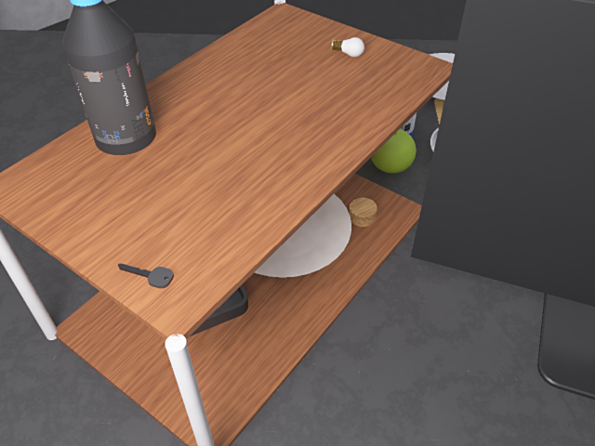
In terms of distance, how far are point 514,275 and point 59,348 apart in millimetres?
594

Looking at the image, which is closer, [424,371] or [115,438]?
[115,438]

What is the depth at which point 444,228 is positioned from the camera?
71.2 cm

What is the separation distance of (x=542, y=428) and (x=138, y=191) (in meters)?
0.538

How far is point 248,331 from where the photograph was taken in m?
0.773

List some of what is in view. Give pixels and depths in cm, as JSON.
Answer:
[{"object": "bulb", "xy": [349, 46], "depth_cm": 73.7}]

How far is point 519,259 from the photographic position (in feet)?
2.311

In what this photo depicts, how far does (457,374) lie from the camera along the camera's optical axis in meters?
0.737

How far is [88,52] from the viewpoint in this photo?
0.533m

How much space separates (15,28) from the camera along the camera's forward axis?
2822 mm

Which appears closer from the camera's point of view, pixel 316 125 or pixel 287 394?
pixel 316 125

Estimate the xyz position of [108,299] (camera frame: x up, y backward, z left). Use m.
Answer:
(-0.107, -0.809, 0.264)

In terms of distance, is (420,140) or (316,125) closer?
(316,125)

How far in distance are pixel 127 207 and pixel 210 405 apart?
278mm

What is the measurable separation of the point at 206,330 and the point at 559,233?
452 mm

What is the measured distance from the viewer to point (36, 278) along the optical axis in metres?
0.845

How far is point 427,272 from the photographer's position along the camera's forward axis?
2.786 ft

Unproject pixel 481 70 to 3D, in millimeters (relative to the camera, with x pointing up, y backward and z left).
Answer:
(145, -551, -174)
